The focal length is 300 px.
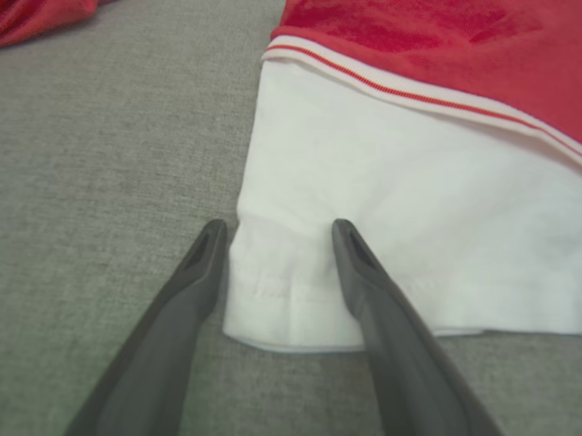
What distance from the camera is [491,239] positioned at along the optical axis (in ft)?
0.325

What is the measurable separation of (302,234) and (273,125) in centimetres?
4.9

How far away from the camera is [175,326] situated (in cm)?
6.8

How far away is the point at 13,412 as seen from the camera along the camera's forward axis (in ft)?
0.237

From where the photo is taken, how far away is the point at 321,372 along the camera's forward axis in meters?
0.082

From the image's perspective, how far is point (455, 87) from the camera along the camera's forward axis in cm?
12.5

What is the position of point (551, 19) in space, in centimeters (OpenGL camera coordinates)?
(11.7, 8.9, -12.6)

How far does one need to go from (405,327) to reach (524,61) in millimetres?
132

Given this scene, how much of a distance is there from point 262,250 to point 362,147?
0.191ft

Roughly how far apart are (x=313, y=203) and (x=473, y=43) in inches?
4.49

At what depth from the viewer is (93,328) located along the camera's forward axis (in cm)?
8.2

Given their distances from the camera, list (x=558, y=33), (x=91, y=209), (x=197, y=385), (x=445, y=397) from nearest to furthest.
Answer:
(x=445, y=397), (x=197, y=385), (x=91, y=209), (x=558, y=33)

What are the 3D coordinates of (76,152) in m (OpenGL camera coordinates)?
(-0.082, 0.025, -0.110)

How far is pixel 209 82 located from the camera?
0.134 metres

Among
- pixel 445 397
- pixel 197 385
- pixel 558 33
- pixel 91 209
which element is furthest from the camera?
pixel 558 33

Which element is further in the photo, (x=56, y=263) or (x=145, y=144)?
(x=145, y=144)

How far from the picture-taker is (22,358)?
0.255 feet

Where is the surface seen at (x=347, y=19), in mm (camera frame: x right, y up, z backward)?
(27, 97, -142)

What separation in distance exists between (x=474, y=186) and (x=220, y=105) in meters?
0.106

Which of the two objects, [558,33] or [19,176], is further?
[558,33]

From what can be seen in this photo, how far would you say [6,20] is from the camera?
5.25 inches

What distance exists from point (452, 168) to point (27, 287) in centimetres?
14.8

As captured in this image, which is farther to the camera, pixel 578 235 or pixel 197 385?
pixel 578 235
